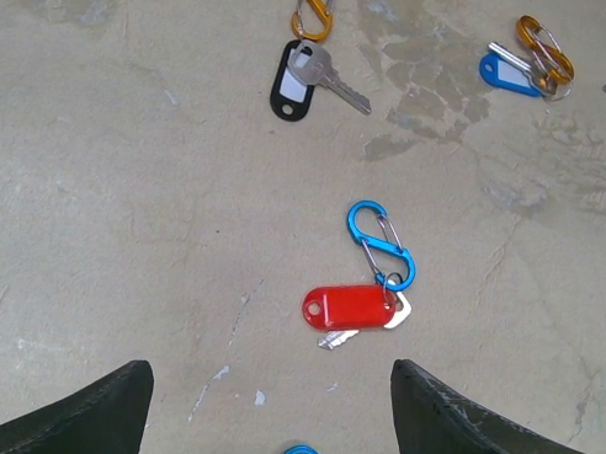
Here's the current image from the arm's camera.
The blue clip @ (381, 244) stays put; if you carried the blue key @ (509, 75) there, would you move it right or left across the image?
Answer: left
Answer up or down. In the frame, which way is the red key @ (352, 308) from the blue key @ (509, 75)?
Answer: down
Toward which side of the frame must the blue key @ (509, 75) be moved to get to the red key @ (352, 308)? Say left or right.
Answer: left
